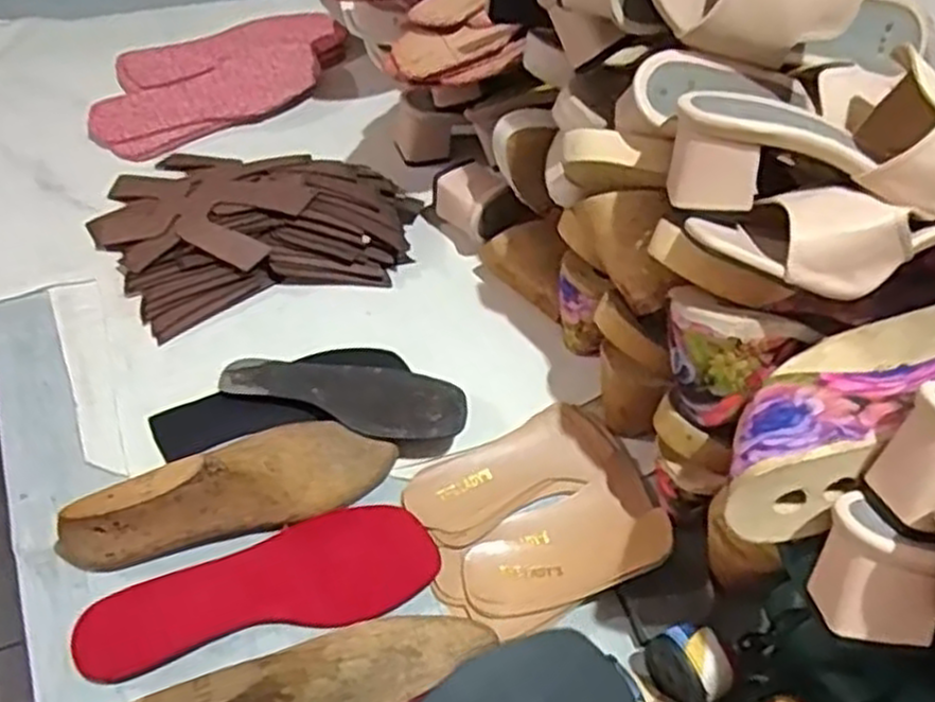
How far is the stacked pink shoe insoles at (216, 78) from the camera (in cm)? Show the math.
Edge pixels: (88, 118), (341, 54)
Real size ≈ 28.0 cm
Size in the image = sqrt((341 - 88)^2 + (118 - 54)^2) = 261 px
Focal length ≈ 810 px
Depth = focal length * real size / size in the image = 810 * 28.0 / 261 = 86.9 cm
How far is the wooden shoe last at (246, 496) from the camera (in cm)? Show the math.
Edge pixels: (56, 551), (392, 444)
Real size ≈ 24.9 cm
Size in the image = sqrt((392 - 56)^2 + (551 - 444)^2) = 353 px
Depth = focal length * real size / size in the image = 810 * 24.9 / 353 = 57.1 cm
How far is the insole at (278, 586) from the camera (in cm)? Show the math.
Edge pixels: (73, 658), (433, 539)
Real size ≈ 26.1 cm
Size in the image = sqrt((433 - 73)^2 + (658 - 539)^2) = 379 px
Depth = focal length * real size / size in the image = 810 * 26.1 / 379 = 55.8 cm
